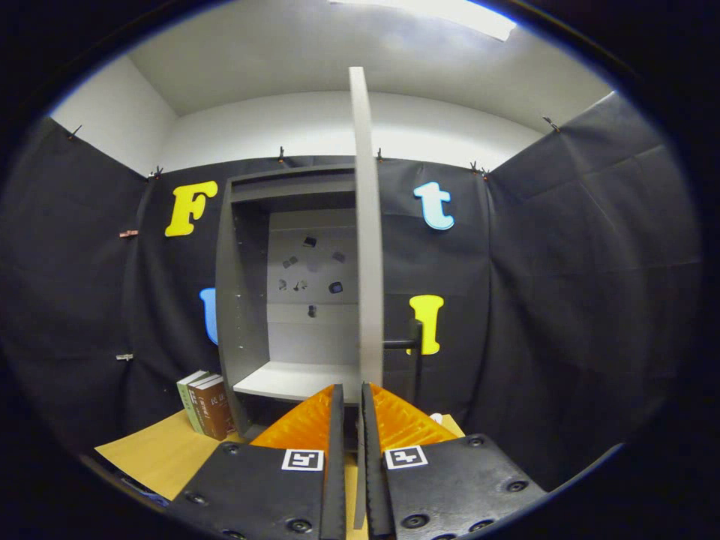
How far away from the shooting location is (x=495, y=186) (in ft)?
3.714

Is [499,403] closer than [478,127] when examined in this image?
Yes

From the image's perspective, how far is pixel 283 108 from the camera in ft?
3.898

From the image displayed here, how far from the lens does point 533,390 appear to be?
737mm

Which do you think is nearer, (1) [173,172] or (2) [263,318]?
(2) [263,318]

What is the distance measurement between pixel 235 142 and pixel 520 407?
2.176 meters

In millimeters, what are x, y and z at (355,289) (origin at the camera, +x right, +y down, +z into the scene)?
(-13, 76, 816)

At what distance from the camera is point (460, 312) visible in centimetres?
110.1

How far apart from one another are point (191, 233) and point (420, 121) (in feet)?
4.905

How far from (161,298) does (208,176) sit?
75.0 cm

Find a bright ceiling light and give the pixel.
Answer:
[440,10]

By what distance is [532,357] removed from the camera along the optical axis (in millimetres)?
803

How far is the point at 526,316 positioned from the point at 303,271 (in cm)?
96.5

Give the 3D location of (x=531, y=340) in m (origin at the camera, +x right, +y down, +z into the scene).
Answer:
(0.753, 0.341, 0.839)

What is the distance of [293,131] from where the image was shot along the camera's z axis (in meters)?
1.157

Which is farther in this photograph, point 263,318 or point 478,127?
point 478,127

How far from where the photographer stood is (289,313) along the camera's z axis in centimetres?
80.1

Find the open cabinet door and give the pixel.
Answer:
(367,241)

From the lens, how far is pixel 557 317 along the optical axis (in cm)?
71.5
